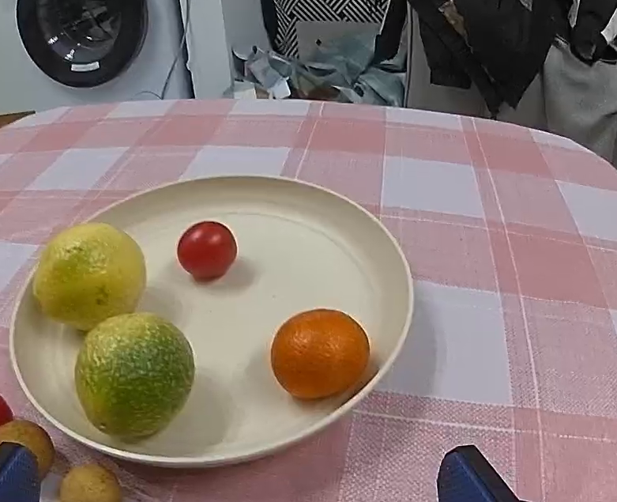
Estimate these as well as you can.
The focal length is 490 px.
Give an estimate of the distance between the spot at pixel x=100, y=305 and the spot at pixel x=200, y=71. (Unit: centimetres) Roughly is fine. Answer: 145 cm
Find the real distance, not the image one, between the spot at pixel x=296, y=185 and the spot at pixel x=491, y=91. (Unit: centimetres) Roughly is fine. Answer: 111 cm
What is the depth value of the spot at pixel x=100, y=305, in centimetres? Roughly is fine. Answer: 21 cm
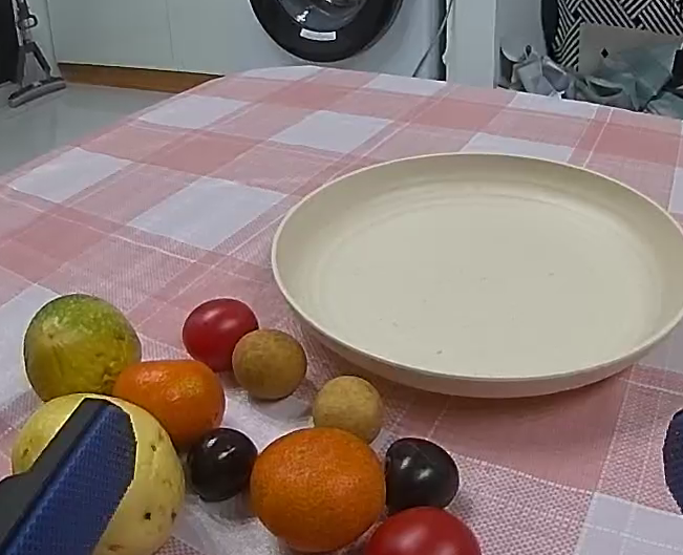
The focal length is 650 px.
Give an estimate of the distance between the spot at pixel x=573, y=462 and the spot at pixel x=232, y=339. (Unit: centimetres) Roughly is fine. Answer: 14 cm
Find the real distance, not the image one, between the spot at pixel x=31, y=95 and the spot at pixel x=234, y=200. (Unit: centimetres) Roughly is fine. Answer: 273 cm
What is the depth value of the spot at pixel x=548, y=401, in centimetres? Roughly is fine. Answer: 24 cm
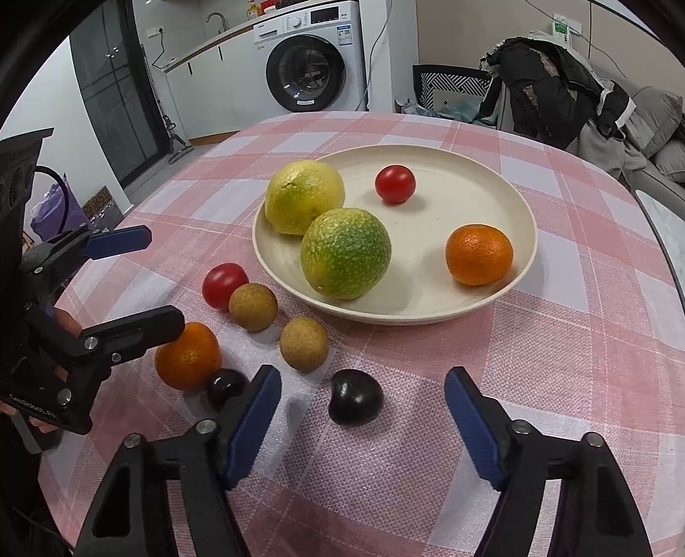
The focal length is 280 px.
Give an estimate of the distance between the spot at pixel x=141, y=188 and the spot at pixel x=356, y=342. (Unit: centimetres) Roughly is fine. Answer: 278 cm
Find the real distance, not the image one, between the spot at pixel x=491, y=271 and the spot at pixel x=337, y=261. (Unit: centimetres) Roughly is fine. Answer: 8 cm
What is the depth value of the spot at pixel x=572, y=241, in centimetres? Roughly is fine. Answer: 18 cm
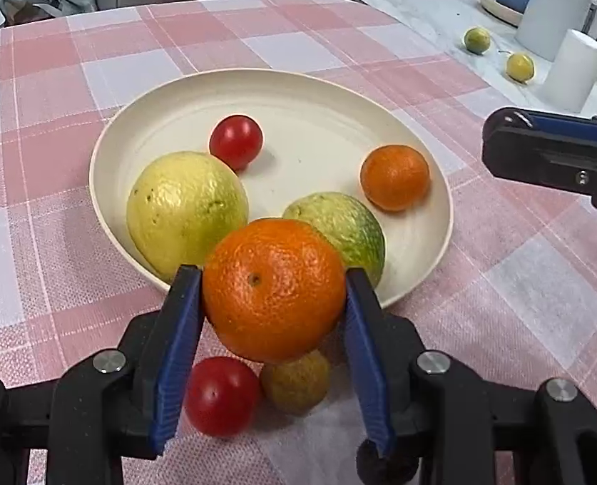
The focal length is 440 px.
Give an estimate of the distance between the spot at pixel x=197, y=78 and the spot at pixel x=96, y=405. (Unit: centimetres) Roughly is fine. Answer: 30 cm
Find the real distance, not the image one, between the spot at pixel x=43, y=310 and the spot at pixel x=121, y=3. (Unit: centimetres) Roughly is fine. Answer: 115 cm
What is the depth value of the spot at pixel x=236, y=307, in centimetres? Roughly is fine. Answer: 11 cm
